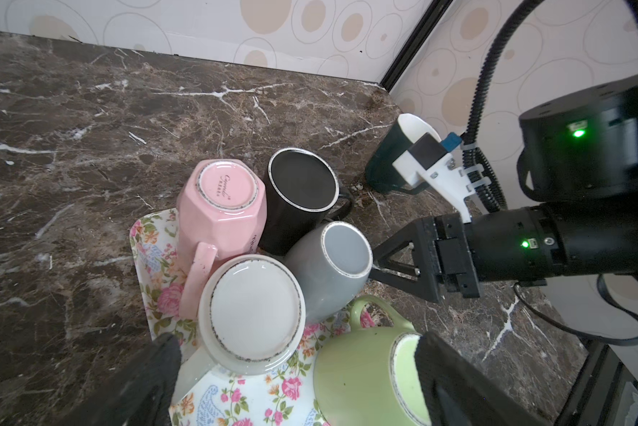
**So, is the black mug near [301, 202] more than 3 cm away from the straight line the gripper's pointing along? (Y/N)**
N

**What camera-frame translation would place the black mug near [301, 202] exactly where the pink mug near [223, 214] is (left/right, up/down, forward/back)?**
6.0 cm to the left, 0.9 cm down and 5.0 cm back

